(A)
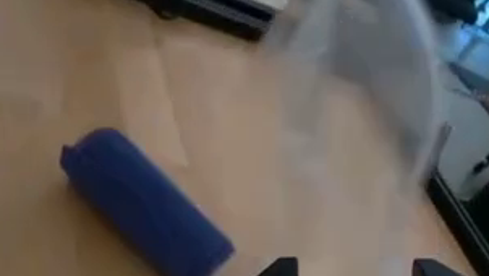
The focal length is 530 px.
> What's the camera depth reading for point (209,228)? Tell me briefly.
I'd say 310 mm.
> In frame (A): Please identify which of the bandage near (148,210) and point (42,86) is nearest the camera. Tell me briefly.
Looks like the bandage near (148,210).
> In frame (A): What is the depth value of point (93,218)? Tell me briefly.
It's about 321 mm away.
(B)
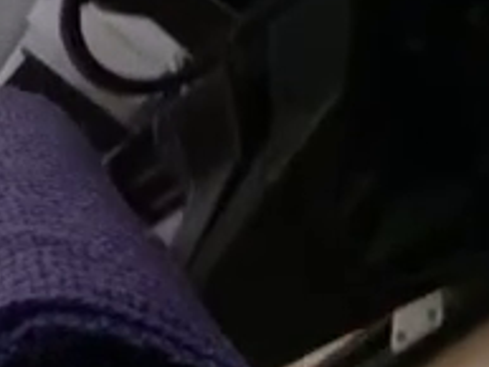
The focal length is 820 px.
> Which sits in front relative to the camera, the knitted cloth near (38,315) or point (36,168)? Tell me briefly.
That would be the knitted cloth near (38,315).
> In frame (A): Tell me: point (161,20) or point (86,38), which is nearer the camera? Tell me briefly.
Point (86,38) sits closer.
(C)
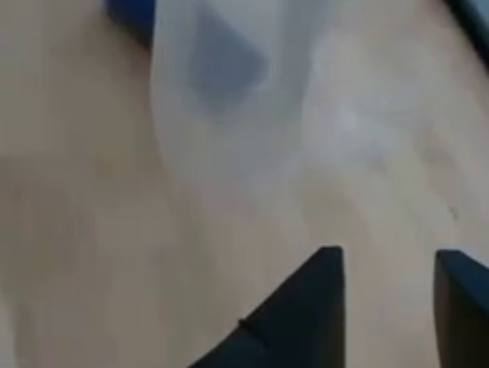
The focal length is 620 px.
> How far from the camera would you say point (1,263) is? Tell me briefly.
294 mm, roughly.
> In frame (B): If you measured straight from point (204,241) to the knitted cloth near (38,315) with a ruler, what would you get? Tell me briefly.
It's about 55 mm.
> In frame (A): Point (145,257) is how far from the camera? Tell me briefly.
Point (145,257) sits about 317 mm away.
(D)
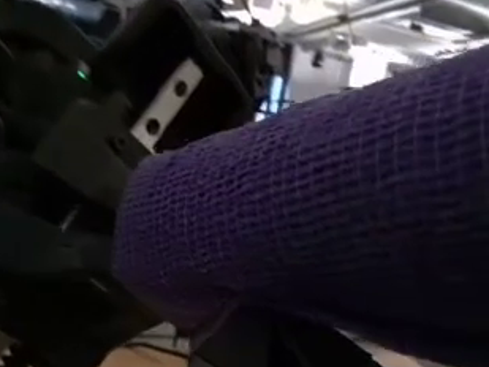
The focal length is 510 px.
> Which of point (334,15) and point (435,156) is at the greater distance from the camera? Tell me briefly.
That would be point (334,15).
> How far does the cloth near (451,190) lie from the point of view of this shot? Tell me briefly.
70 mm or so.
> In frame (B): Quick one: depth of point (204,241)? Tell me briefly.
Maybe 139 mm.
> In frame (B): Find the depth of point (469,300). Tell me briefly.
Roughly 638 mm from the viewpoint.
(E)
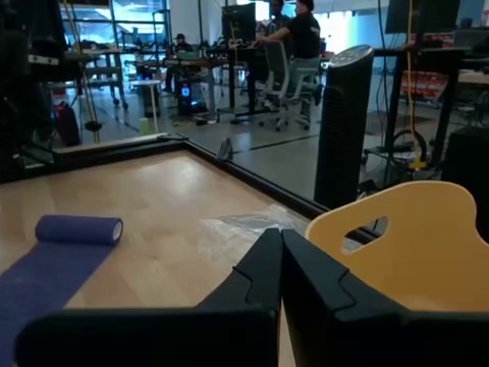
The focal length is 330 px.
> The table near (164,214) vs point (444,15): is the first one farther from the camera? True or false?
false
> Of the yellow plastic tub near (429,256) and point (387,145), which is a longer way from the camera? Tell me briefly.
Farther: point (387,145)
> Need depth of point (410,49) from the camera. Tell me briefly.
That's 2175 mm.
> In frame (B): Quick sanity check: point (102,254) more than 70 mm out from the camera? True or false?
true
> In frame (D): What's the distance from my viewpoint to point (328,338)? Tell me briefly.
I'd estimate 80 mm.
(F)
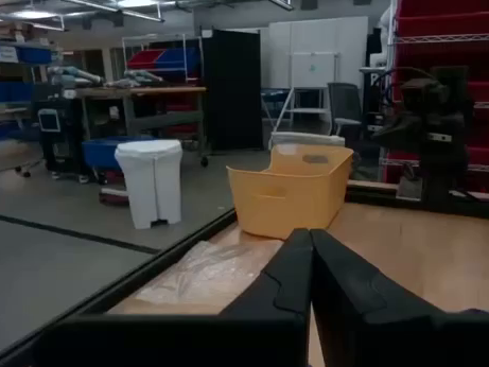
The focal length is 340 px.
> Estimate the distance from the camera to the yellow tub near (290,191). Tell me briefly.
Roughly 534 mm from the viewpoint.
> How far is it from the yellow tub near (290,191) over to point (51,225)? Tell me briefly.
Estimated: 2678 mm.
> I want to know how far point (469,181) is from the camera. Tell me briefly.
Close to 1818 mm.
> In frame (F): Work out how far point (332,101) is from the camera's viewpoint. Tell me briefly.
Roughly 3253 mm.
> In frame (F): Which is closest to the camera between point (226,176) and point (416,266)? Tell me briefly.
Should be point (416,266).
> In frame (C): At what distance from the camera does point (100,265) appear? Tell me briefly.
It's roughly 312 mm from the lens.
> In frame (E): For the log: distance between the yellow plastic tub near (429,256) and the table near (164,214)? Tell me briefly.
It's about 348 mm.
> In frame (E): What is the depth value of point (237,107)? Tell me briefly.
Looks like 4916 mm.
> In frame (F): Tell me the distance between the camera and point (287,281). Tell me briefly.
Looks like 69 mm.
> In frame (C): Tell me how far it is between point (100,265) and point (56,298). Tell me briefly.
Straight line: 26 mm.
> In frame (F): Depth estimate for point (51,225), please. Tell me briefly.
It's roughly 2722 mm from the lens.
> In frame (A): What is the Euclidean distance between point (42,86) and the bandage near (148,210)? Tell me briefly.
Just about 142 mm.
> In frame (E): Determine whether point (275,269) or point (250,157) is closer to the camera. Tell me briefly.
Point (275,269) is in front.
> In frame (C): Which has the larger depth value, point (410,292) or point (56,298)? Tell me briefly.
That's point (410,292).
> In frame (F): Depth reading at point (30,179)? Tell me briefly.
Roughly 3983 mm from the viewpoint.
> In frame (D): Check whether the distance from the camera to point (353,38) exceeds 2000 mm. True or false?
true
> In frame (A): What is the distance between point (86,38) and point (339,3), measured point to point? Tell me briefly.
Estimated: 306 mm.
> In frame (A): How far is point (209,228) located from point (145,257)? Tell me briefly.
I'd say 44 mm.
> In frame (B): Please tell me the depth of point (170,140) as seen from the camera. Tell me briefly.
It's about 194 mm away.
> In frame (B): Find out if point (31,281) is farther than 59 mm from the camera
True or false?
true
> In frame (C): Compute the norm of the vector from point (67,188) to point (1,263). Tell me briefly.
Roughly 51 mm in a straight line.
